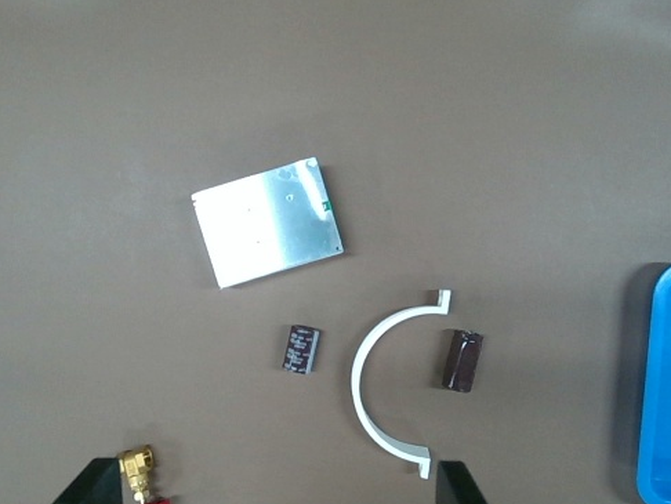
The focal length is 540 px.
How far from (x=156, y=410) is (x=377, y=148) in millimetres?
370

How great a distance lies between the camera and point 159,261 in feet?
1.862

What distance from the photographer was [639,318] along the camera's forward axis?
0.578 meters

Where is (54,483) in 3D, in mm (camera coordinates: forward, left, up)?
(563, 313, -258)

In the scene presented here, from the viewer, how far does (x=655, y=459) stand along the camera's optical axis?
573mm

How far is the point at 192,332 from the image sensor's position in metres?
0.568

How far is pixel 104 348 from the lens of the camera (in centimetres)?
56.6

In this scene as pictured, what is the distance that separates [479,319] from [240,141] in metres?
0.316

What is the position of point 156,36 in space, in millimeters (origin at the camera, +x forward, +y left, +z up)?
(569, 189, 226)

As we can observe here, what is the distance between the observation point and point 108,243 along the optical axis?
22.30 inches

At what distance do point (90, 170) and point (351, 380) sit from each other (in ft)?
1.168

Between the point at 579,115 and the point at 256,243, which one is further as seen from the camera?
the point at 579,115

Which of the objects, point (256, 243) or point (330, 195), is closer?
point (256, 243)

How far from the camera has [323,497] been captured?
569 mm

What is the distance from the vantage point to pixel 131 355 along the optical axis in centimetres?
56.6

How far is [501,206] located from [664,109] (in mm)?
195

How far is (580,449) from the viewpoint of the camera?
22.67 inches

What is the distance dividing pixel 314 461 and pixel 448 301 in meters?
0.226

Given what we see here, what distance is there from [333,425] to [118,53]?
459 millimetres

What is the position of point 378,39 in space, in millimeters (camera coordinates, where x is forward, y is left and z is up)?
(575, -44, 221)

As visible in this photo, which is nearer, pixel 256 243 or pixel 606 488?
pixel 256 243
